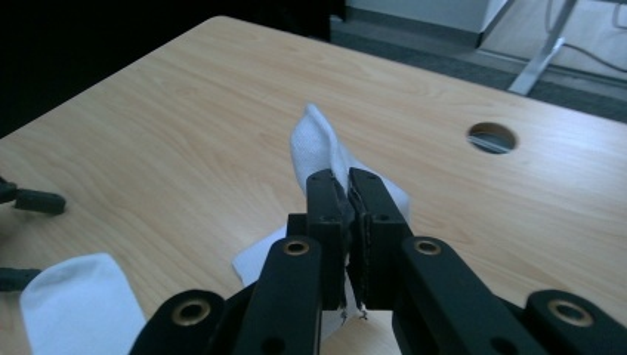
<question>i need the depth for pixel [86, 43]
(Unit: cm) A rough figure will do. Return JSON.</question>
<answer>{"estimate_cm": 77}</answer>
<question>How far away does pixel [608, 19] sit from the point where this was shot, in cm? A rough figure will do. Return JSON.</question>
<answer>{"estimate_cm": 144}</answer>
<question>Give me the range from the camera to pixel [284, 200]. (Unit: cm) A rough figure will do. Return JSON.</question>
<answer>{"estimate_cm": 32}</answer>
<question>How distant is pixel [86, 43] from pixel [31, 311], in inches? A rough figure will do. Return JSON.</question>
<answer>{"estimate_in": 29}</answer>
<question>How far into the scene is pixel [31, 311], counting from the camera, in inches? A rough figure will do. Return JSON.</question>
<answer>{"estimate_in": 11}</answer>
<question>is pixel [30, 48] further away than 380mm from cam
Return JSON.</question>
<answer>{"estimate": true}</answer>
